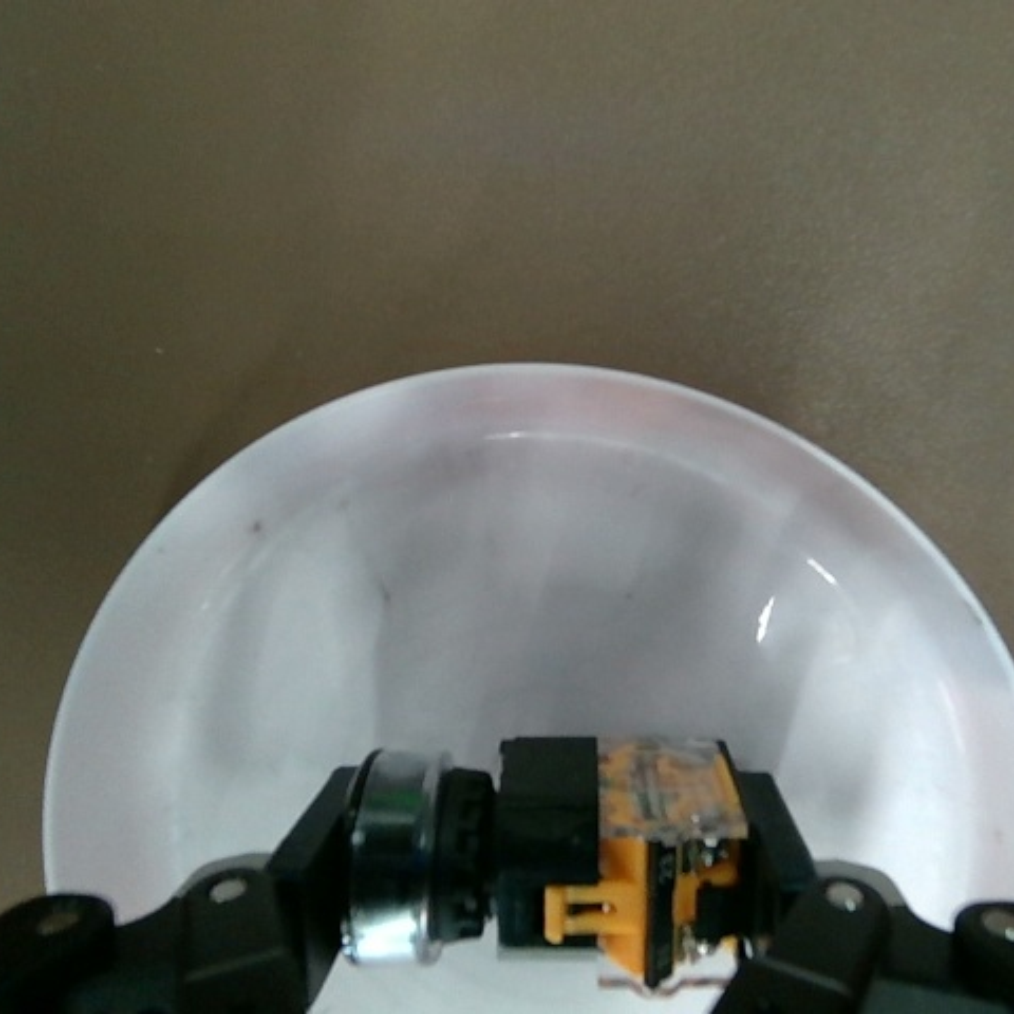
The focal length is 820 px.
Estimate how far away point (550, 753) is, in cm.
14.6
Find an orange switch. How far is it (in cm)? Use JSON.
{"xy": [634, 833], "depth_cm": 12.6}
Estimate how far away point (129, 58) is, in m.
0.154
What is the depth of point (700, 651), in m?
0.157
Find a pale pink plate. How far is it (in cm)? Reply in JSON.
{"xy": [569, 548], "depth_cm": 15.6}
